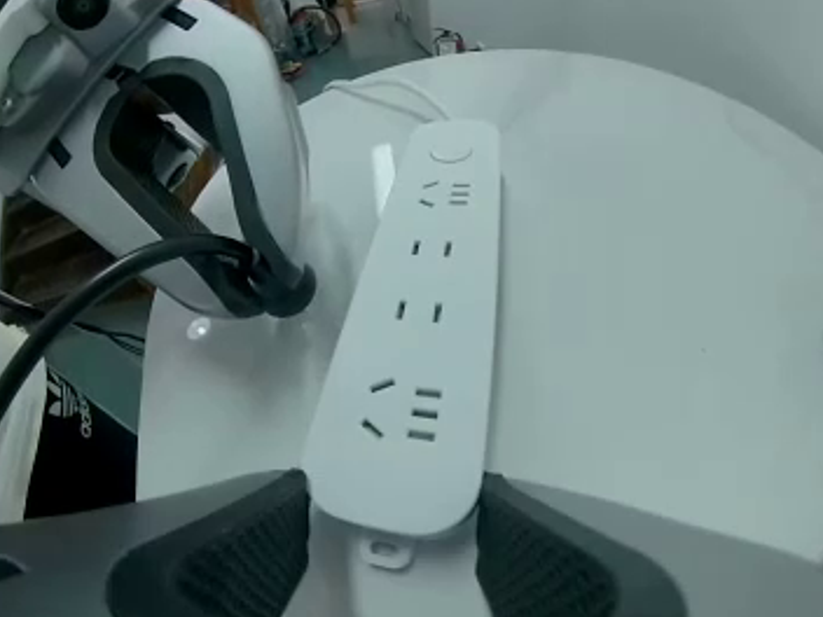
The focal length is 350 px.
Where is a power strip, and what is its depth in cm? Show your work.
Location: (417, 312)
Opposite edges: (351, 303), (494, 348)
Span in the image = √((494 − 351)² + (348 − 303)²) = 150 px
Real span ≈ 4.8 cm
Distance = focal length × real span ÷ span in the image = 350 × 4.8 ÷ 150 = 11.2 cm
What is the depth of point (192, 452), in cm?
13.5
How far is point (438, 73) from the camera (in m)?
0.317
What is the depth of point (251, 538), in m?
0.064
